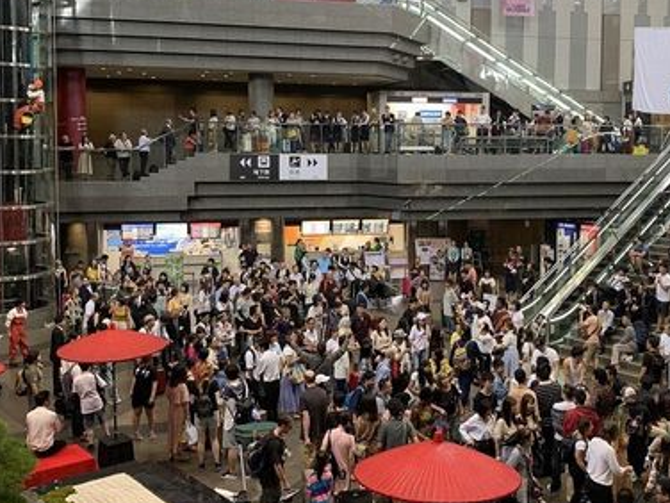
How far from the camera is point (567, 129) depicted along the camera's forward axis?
24436mm

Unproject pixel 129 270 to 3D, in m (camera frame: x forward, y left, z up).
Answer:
(21.12, 4.69, -0.41)

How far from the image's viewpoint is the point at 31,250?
20.4m

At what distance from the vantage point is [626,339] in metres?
15.3

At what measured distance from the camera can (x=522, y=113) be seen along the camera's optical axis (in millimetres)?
26443

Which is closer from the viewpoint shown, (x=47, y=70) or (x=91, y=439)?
(x=91, y=439)

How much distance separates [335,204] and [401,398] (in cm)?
1473

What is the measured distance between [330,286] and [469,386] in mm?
6531

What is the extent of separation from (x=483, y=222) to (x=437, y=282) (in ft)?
15.3

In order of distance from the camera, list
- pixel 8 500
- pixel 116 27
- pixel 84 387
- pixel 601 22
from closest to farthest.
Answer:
pixel 8 500 → pixel 84 387 → pixel 116 27 → pixel 601 22

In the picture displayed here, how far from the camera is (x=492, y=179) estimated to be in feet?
78.4

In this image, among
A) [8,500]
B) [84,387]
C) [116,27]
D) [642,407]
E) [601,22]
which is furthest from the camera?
[601,22]

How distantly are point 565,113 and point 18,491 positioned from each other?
20.5 meters

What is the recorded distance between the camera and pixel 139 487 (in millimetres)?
10048

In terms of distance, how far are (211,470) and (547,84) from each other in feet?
62.8

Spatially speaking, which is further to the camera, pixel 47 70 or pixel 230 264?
pixel 230 264

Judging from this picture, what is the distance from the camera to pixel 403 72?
27055 millimetres

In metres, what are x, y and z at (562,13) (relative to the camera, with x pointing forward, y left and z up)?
(33.20, -8.59, 9.00)

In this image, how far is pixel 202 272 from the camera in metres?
21.7

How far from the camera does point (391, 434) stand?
370 inches

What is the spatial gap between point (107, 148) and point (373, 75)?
7.75m

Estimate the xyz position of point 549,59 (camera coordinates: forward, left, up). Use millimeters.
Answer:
(33392, -8141, 7261)

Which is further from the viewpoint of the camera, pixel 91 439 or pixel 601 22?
pixel 601 22
